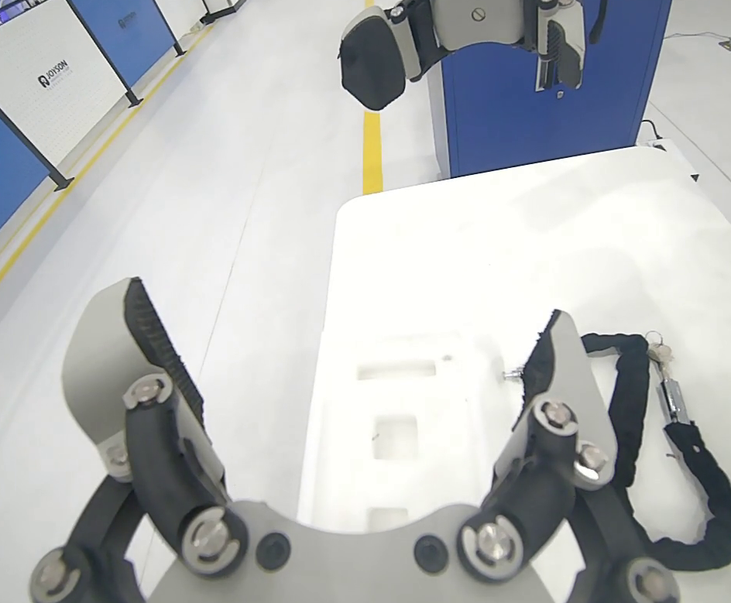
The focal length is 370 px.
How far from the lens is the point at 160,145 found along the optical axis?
2759 mm

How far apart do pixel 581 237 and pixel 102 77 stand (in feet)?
14.374

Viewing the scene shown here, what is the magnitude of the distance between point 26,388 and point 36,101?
97.08 inches

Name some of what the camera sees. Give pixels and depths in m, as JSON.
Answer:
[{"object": "key", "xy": [656, 353], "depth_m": 0.426}]

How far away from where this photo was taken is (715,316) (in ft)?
1.438

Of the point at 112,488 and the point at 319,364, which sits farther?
the point at 319,364

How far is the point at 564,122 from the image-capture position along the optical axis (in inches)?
45.51

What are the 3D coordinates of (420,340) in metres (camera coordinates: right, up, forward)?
(0.071, -0.050, 0.484)

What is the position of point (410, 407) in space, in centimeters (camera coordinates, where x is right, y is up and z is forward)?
(5.3, -12.4, 43.6)

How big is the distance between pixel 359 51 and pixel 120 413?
247mm

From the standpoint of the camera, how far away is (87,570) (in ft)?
0.203

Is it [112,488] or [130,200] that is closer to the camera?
[112,488]

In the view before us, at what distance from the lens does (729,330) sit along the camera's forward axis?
425 millimetres

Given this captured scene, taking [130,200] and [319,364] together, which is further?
[130,200]

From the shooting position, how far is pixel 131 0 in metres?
3.626

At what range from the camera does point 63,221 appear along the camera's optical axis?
2.417m

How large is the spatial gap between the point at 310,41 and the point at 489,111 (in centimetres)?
303.6

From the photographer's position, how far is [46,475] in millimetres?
1218
